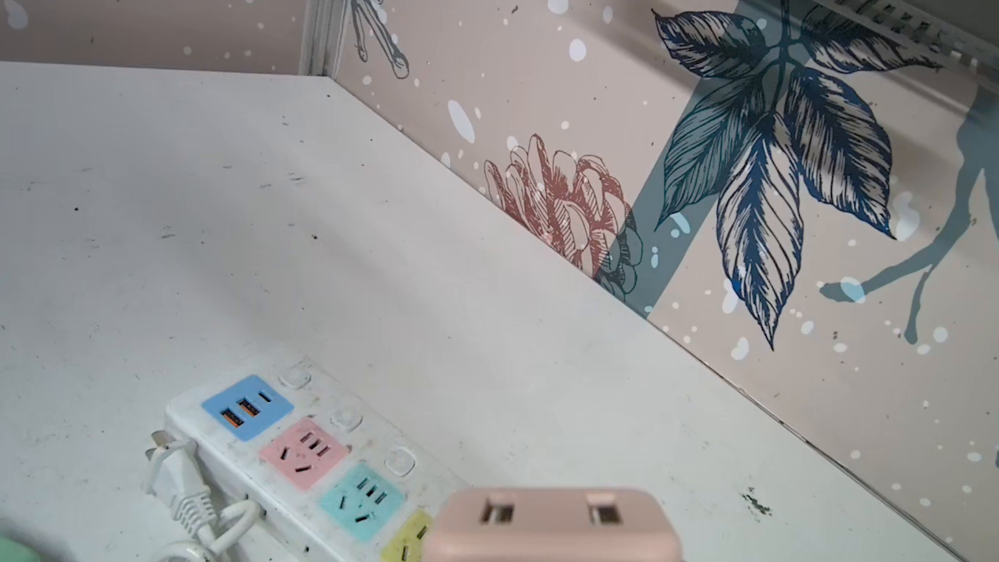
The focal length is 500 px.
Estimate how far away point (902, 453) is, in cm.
54.4
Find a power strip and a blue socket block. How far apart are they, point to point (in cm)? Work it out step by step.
Power strip: pixel (349, 487), depth ≈ 27.2 cm
Blue socket block: pixel (251, 405), depth ≈ 28.5 cm
Offset across the image ≈ 7.3 cm
Depth offset = 28.5 − 27.2 = 1.3 cm
Distance = √(offset across the image² + depth offset²) = √(7.3² + 1.3²) = 7.4 cm
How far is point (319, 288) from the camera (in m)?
0.419
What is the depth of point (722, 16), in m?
0.525
